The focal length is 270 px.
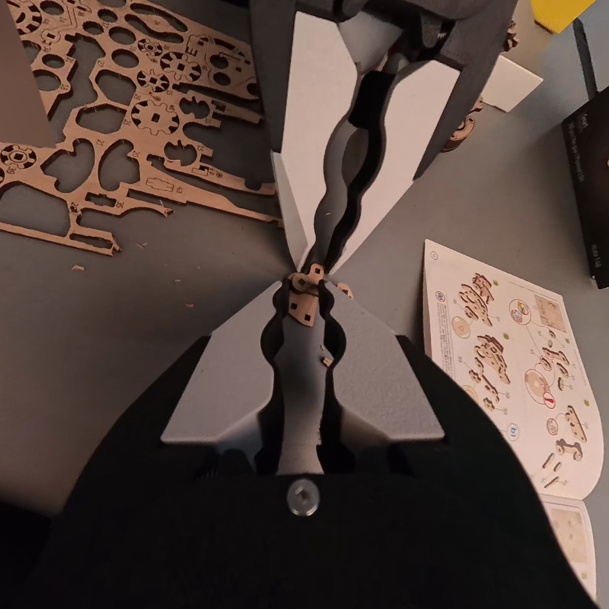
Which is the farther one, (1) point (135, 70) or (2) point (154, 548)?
(1) point (135, 70)

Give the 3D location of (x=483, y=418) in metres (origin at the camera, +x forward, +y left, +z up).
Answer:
(0.068, -0.045, -0.028)

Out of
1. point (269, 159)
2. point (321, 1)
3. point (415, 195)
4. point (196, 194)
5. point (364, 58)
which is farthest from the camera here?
point (415, 195)

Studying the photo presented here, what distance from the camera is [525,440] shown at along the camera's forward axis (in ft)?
0.539

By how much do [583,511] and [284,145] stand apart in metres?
0.287

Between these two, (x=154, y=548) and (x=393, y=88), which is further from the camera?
(x=393, y=88)

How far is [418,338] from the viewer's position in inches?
6.96

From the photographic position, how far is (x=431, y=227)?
0.670 ft

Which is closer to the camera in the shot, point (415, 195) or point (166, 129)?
point (166, 129)

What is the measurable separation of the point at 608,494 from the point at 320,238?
273mm

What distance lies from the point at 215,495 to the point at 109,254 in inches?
4.90

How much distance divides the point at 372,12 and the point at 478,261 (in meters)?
0.172

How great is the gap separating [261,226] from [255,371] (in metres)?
0.104

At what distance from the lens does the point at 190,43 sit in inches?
6.83

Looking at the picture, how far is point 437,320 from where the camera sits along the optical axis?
0.569 ft

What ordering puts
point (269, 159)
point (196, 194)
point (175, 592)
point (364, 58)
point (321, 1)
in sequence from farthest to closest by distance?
point (269, 159) > point (196, 194) > point (364, 58) > point (321, 1) > point (175, 592)

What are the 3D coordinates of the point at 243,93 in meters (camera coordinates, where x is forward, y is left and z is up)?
(0.176, 0.039, 0.134)

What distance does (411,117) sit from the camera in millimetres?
112

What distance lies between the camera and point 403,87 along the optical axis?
10.5 centimetres

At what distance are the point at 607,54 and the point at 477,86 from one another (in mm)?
542

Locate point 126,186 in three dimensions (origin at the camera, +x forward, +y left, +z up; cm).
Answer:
(13.9, 8.9, 5.9)

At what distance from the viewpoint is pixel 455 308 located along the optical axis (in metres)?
0.183

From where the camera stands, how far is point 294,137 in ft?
0.356
